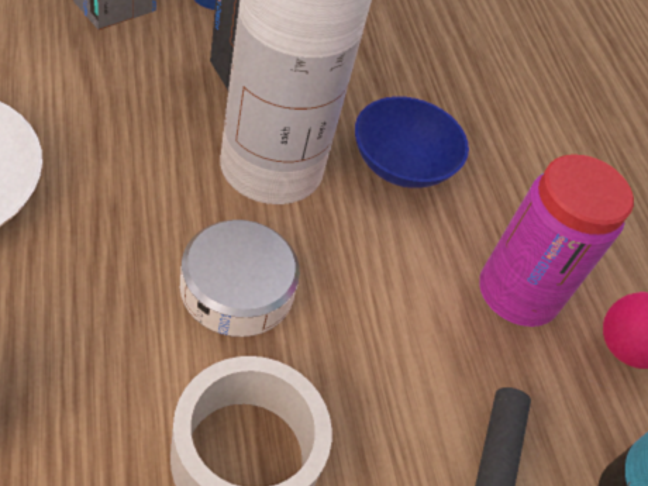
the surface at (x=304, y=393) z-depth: 519 mm.
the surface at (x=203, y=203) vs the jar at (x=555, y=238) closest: The jar at (x=555, y=238).
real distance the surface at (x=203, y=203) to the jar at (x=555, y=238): 270 mm.
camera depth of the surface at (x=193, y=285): 568 mm.
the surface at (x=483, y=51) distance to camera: 837 mm.
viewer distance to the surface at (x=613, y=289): 681 mm.
